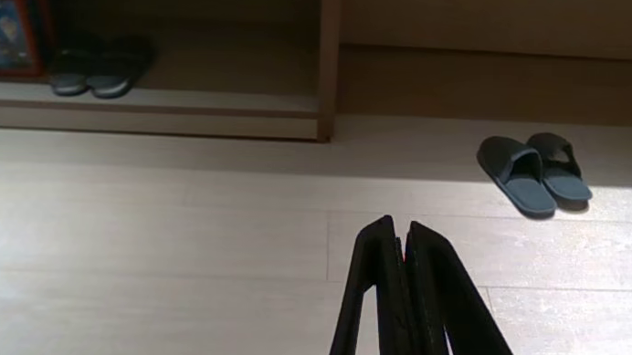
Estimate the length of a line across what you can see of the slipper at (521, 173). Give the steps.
True size ≈ 11.2 cm
Edge pixels: (502, 191), (540, 158)
Size in the image = √((540 − 502)² + (191 − 158)²) = 50 px
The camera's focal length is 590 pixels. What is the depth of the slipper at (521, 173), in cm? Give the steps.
Depth = focal length × true size / size in the image = 590 × 11.2 / 50 = 132.2 cm
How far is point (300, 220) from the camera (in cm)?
115.6
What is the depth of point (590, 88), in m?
1.626
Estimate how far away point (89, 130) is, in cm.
132.5
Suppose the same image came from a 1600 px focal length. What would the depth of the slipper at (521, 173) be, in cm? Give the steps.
Depth = focal length × true size / size in the image = 1600 × 11.2 / 50 = 358.4 cm
